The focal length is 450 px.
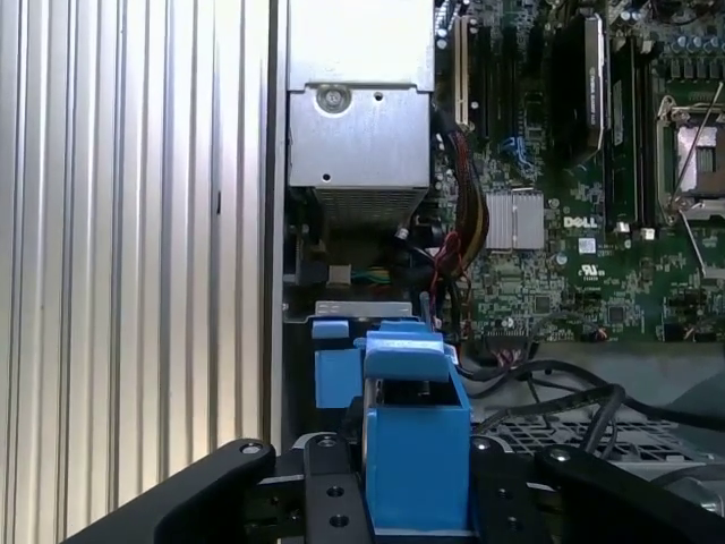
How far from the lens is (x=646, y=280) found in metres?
0.350

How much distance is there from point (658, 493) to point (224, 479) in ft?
0.296

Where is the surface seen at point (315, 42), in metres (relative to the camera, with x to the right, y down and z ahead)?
(-0.021, -0.105, 0.200)

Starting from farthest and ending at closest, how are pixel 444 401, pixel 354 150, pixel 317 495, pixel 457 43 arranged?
1. pixel 457 43
2. pixel 354 150
3. pixel 444 401
4. pixel 317 495

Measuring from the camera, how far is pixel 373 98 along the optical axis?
0.200 m

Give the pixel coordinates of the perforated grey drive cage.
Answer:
(566, 439)

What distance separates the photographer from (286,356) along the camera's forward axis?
0.674ft

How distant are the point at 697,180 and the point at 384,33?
29.9cm

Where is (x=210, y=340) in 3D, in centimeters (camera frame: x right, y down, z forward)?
(-11.7, 4.8, 34.6)

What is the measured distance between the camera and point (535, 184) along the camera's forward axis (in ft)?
1.146

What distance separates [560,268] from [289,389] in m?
0.243

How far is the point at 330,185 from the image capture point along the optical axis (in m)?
0.199

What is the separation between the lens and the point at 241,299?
1.144 feet

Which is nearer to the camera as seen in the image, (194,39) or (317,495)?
(317,495)

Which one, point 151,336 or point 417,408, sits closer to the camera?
point 417,408

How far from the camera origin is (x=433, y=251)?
311 millimetres

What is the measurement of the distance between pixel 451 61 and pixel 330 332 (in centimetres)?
25.5

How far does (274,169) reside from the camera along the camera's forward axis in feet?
0.640
